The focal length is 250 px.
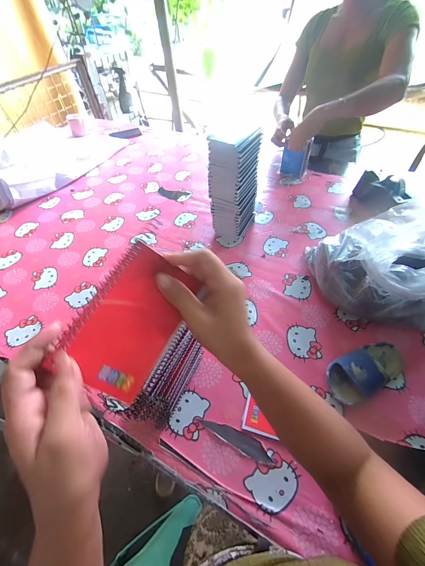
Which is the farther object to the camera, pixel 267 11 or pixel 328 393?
pixel 267 11

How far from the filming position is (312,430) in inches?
10.54

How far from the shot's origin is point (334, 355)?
1.745ft

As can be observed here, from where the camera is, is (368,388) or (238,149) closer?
(368,388)

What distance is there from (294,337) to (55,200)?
3.313 ft

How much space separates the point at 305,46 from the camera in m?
1.005

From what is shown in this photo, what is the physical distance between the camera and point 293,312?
60.5 cm

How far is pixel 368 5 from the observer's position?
32.03 inches

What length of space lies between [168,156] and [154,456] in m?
1.160

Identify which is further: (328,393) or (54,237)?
(54,237)

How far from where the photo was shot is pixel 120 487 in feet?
3.550

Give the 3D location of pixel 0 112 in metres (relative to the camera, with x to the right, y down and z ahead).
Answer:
(-1.036, -0.838, 1.233)

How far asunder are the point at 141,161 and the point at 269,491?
1.242m

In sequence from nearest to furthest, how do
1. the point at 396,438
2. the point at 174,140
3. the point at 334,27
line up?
1. the point at 396,438
2. the point at 334,27
3. the point at 174,140

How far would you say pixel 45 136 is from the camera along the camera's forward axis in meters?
1.288

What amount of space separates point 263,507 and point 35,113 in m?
1.958

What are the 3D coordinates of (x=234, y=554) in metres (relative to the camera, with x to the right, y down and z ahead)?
(0.033, 0.391, 0.355)

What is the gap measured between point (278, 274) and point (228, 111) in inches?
60.92

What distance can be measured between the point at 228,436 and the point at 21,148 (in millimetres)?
1482

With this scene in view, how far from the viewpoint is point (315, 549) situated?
14.11 inches

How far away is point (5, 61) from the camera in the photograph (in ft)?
4.560

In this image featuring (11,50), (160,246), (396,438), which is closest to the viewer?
(396,438)

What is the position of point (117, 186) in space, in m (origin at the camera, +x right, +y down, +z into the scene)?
(-0.391, -0.400, 1.028)
